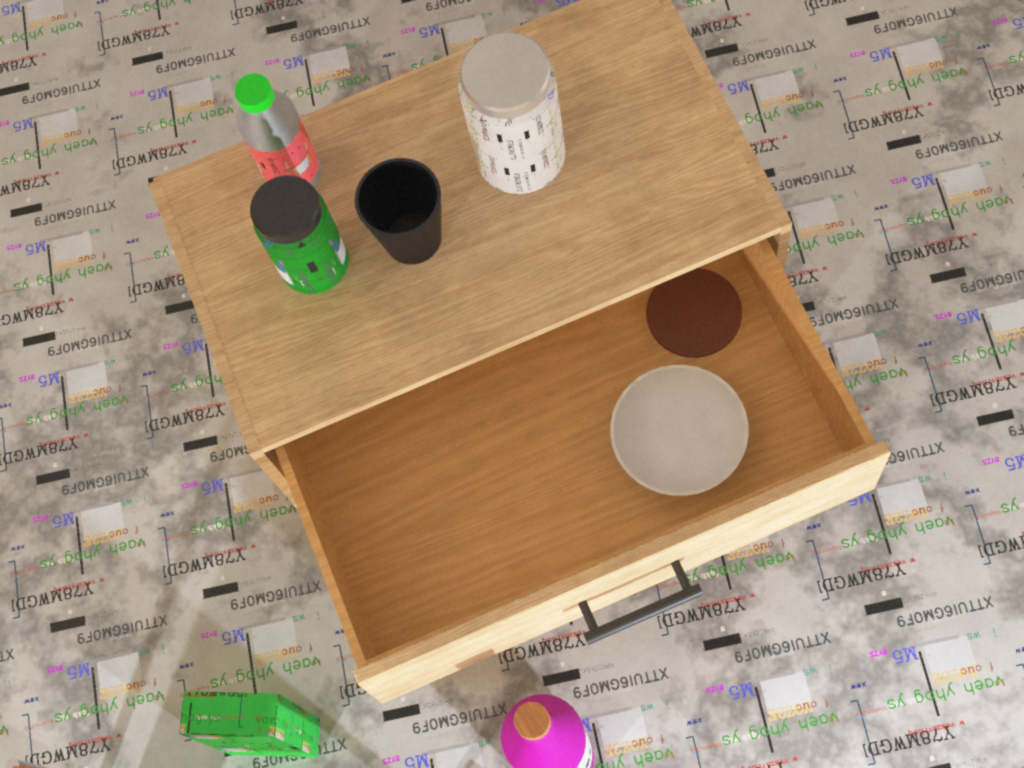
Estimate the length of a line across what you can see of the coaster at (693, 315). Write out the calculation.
Real span ≈ 8.9 cm
Opposite edges: (651, 333), (738, 296)
Span in pixels = √((738 − 651)² + (333 − 296)²) = 95 px
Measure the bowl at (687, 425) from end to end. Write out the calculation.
Real span ≈ 12.1 cm
Opposite edges: (618, 460), (739, 400)
Span in pixels = √((739 − 618)² + (460 − 400)²) = 135 px
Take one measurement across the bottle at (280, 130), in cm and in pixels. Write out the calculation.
Real span ≈ 4.9 cm
Opposite edges: (248, 147), (301, 121)
Span in pixels = √((301 − 248)² + (147 − 121)²) = 59 px
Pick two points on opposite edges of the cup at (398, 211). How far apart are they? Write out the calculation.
Real span ≈ 8.9 cm
Opposite edges: (398, 158), (398, 261)
Span in pixels = 261 − 158 = 103 px
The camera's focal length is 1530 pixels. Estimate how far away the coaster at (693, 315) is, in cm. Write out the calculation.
Depth = focal length × real span ÷ span in pixels = 1530 × 8.9 ÷ 95 = 143.3 cm
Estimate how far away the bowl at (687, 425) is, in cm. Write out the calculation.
Depth = focal length × real span ÷ span in pixels = 1530 × 12.1 ÷ 135 = 137.1 cm
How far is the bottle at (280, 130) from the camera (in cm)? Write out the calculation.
Depth = focal length × real span ÷ span in pixels = 1530 × 4.9 ÷ 59 = 127.1 cm
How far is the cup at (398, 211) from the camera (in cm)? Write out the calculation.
Depth = focal length × real span ÷ span in pixels = 1530 × 8.9 ÷ 103 = 132.2 cm
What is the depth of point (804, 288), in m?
1.710
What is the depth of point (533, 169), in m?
1.308
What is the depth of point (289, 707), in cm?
147.2
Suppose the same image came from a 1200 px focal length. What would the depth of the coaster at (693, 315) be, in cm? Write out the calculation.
Depth = focal length × real span ÷ span in pixels = 1200 × 8.9 ÷ 95 = 112.4 cm
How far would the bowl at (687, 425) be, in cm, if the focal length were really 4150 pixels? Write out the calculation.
Depth = focal length × real span ÷ span in pixels = 4150 × 12.1 ÷ 135 = 372.0 cm
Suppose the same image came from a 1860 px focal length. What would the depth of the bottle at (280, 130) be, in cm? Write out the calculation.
Depth = focal length × real span ÷ span in pixels = 1860 × 4.9 ÷ 59 = 154.5 cm
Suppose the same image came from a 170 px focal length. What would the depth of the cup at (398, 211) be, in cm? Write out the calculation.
Depth = focal length × real span ÷ span in pixels = 170 × 8.9 ÷ 103 = 14.7 cm
